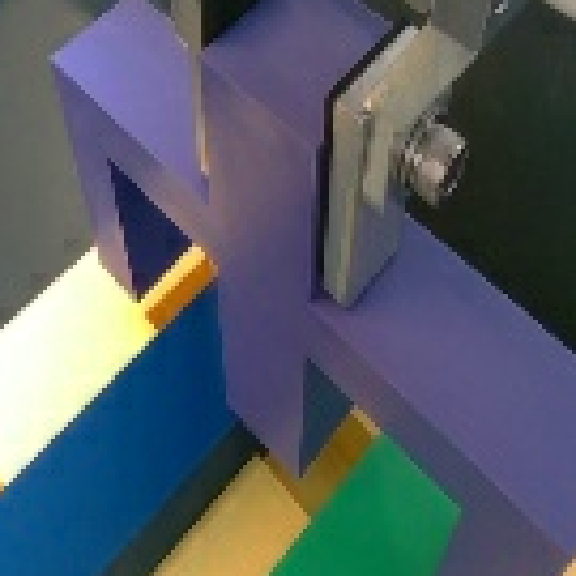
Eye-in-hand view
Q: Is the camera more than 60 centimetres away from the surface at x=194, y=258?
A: no
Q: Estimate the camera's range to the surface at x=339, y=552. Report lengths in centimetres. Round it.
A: 19 centimetres
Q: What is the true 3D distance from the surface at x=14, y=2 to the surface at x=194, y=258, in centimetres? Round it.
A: 25 centimetres
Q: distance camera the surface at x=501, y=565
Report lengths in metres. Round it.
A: 0.14 metres
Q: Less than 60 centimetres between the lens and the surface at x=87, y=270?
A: yes
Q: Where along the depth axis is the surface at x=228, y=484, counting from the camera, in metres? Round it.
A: 0.22 metres
